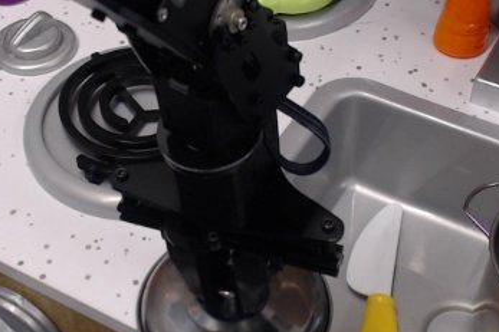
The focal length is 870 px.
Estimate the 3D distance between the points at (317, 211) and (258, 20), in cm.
10.3
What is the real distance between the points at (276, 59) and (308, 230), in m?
0.08
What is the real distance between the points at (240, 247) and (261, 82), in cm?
10.2
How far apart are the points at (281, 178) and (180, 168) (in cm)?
6.1
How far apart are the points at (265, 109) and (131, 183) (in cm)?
8.6
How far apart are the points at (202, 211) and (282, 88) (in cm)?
6.8
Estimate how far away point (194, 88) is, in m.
0.29
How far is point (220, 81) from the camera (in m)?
0.29
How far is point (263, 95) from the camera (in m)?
0.30
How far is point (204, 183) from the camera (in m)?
0.33
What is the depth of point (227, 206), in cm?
33.9
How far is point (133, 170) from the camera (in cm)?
37.2
